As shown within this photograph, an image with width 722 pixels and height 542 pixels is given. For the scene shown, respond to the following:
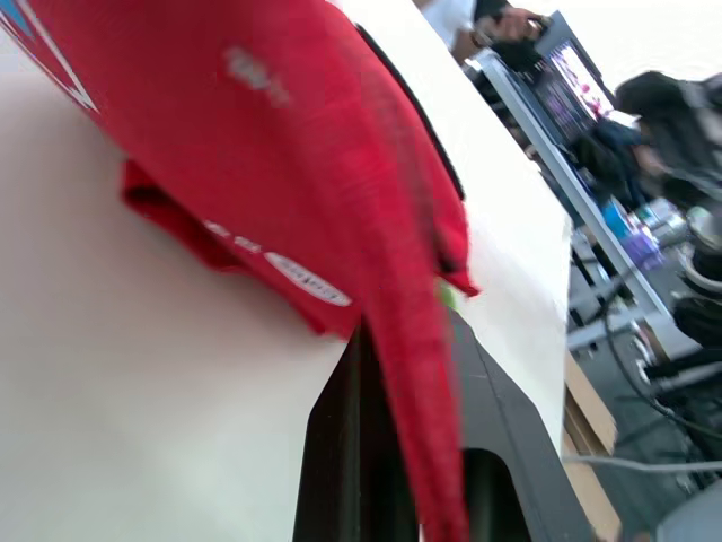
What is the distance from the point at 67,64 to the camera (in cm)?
12.0

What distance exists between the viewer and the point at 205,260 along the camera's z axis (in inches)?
6.97

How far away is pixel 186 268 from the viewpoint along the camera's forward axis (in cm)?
17.0

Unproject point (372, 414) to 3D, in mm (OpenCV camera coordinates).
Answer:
(1, 20, 65)

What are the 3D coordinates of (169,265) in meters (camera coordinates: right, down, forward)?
(-0.072, -0.003, 0.165)

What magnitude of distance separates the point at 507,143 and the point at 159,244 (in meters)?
0.67

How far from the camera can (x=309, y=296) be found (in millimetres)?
177

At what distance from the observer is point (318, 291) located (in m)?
0.17

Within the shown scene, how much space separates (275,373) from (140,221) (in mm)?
78

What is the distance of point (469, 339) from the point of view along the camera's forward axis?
75 millimetres

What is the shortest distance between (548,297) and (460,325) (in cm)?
44.7

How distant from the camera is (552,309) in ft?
1.53

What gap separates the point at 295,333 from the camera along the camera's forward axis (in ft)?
0.64

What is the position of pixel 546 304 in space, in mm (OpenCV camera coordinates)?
(193, 32, 464)

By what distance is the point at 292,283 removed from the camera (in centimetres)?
17.3
